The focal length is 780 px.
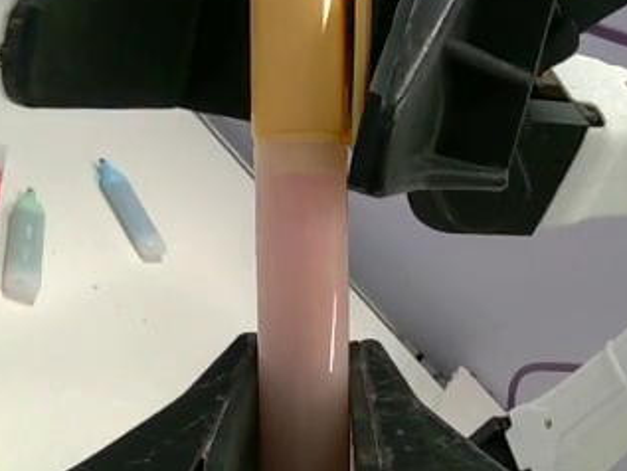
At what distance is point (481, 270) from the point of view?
2.758 feet

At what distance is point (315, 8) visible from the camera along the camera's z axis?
0.12 m

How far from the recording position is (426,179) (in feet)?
0.43

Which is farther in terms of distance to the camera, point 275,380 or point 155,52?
point 155,52

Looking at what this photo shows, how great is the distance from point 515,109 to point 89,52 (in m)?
0.08

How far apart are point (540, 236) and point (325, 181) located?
73.3 cm

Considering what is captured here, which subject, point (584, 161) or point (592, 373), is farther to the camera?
point (592, 373)

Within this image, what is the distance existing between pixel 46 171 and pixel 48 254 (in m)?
0.09

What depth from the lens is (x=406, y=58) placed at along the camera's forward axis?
10.4 centimetres

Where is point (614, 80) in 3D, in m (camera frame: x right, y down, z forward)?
(0.125, -0.065, 0.320)

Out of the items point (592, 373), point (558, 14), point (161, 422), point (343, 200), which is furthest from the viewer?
point (592, 373)

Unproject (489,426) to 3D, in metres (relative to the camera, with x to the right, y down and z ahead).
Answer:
(0.128, 0.138, 0.551)

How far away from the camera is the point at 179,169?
76.2 cm

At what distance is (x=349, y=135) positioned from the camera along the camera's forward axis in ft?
0.39

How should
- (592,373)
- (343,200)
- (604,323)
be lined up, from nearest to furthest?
(343,200)
(592,373)
(604,323)

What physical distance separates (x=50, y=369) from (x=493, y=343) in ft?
1.70

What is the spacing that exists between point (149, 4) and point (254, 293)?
57.8cm

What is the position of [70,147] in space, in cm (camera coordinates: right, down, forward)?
(-20.6, -7.4, 66.5)

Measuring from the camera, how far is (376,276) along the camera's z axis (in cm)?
88.7

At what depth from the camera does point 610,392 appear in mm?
476

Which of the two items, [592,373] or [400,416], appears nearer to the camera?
[400,416]

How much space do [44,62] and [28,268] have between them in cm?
46.1

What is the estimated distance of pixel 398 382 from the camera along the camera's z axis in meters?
0.11
